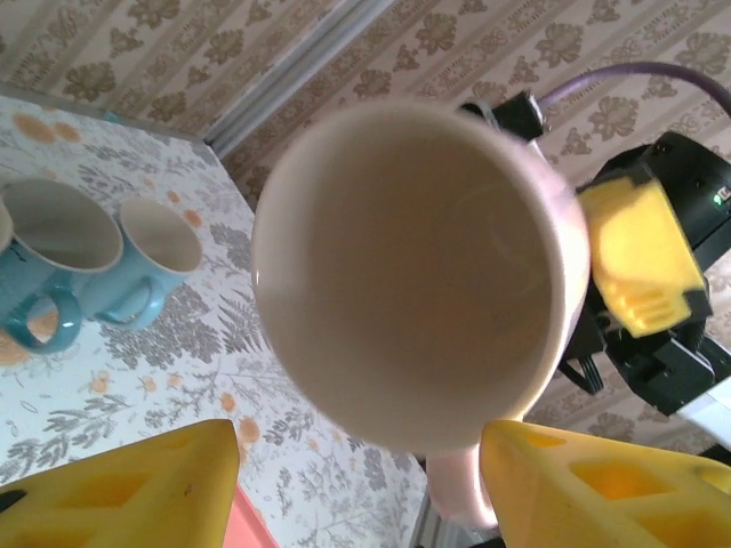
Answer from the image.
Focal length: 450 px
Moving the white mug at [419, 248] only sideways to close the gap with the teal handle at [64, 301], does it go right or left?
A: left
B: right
A
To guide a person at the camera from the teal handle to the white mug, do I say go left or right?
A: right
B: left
A
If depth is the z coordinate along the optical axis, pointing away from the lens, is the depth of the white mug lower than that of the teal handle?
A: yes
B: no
A
